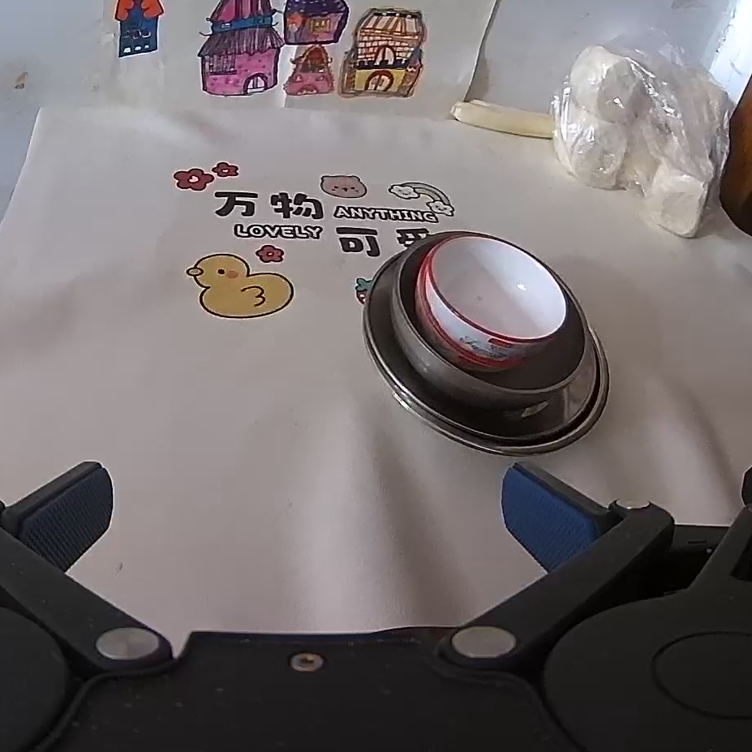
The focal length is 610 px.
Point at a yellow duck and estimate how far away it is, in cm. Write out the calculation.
Pixel: (234, 293)
Edges: (188, 270), (280, 308)
Size in the image = √((280 - 188)² + (308 - 270)²) = 100 px
Actual size ≈ 7.0 cm
Depth = focal length · actual size / size in the image = 610 · 7.0 / 100 = 42.7 cm
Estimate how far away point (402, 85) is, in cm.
58.5
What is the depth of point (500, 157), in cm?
58.1
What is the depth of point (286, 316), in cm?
39.3
